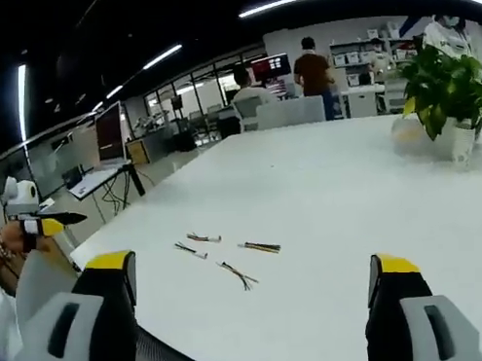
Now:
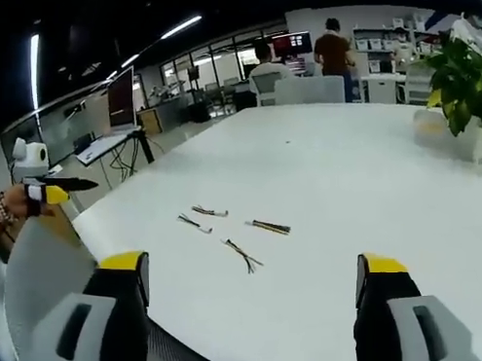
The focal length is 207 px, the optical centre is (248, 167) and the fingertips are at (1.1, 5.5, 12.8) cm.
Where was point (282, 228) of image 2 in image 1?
[273, 247]
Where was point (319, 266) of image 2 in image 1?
[310, 277]
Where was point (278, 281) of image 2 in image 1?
[273, 295]
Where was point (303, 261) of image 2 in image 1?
[294, 275]
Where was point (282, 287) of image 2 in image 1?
[278, 300]
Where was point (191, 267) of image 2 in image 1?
[190, 289]
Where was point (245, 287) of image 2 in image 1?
[243, 303]
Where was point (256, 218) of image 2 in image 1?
[248, 240]
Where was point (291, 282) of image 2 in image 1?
[285, 295]
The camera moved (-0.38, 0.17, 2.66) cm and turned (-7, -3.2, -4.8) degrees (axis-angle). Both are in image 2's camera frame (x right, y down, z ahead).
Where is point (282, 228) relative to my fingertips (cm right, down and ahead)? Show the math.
In image 1: (273, 247)
Lens distortion: small
Without the rotation = (273, 247) rotated by (7, 3.2, 4.8) degrees = (278, 222)
Disparity in y = 222 − 228 = -6 px, too small to triangulate
Estimated depth ≈ 33.1 cm
Right of the camera ≈ 5.8 cm
Down from the camera ≈ 10.2 cm
From the fingertips = (right, down, depth) − fingertips = (5.8, 10.2, 33.1) − (1.1, 5.5, 12.8) = (4.7, 4.7, 20.3) cm
Between the fingers? no
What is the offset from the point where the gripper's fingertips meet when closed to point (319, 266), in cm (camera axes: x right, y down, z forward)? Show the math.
In image 1: (310, 277)
Lens distortion: too large to triangulate
Estimated depth ≈ 24.7 cm
Right of the camera ≈ 9.8 cm
Down from the camera ≈ 13.5 cm
From the fingertips = (right, down, depth) − fingertips = (9.8, 13.5, 24.7) − (1.1, 5.5, 12.8) = (8.7, 8.0, 11.9) cm
Between the fingers? no
